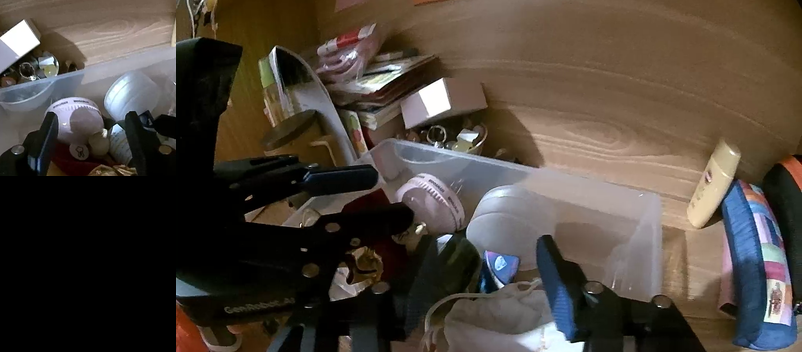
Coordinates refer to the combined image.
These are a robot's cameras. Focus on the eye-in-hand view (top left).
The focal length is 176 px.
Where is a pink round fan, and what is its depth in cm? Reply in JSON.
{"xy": [75, 118], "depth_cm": 15.6}
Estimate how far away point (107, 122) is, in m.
0.185
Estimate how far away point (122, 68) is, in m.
0.208
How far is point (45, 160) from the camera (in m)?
0.081
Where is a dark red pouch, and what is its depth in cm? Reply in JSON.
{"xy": [72, 161], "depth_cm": 11.3}
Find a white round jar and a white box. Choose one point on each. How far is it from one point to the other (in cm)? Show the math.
White round jar: at (132, 93), depth: about 18.3 cm
White box: at (12, 47), depth: about 18.3 cm
Difference across the image: about 14.2 cm
Depth difference = 18.3 - 18.3 = 0.0 cm
Total distance = sqrt(difference across the image^2 + depth difference^2) = sqrt(14.2^2 + 0.0^2) = 14.2 cm
